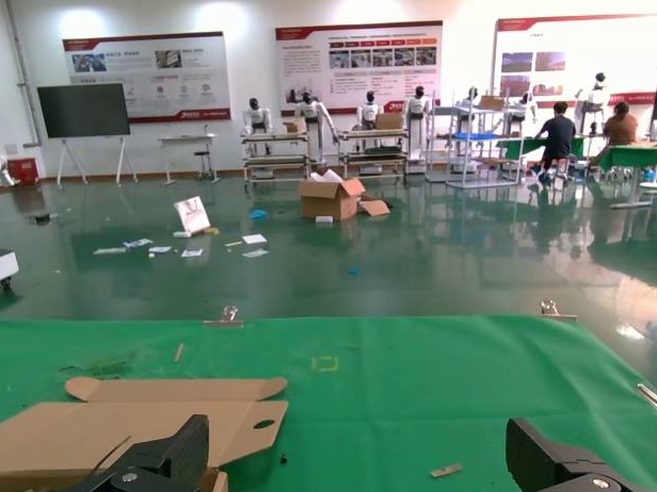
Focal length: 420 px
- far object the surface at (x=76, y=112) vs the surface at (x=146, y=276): the surface at (x=76, y=112)
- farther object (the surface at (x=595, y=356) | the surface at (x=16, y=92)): the surface at (x=16, y=92)
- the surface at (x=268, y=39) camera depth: 671 cm
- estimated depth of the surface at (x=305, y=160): 651 cm
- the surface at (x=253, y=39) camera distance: 669 cm
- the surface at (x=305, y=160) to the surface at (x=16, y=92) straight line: 447 cm
